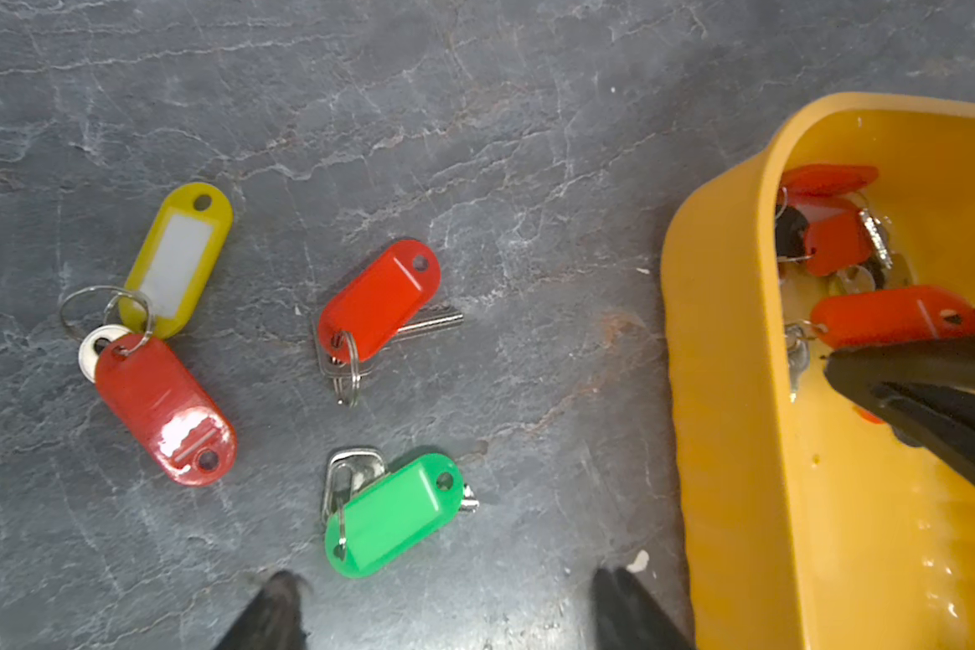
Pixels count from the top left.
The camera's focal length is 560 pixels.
Suppose a robot drags the red tag at [154, 394] a little to the left. Relative to the image, is that away from the centre or toward the centre?
away from the centre

A crop window is centered on the red tag at [154, 394]. To re-center it on the green-tagged key at [383, 509], which way should it slide, right or left?
right

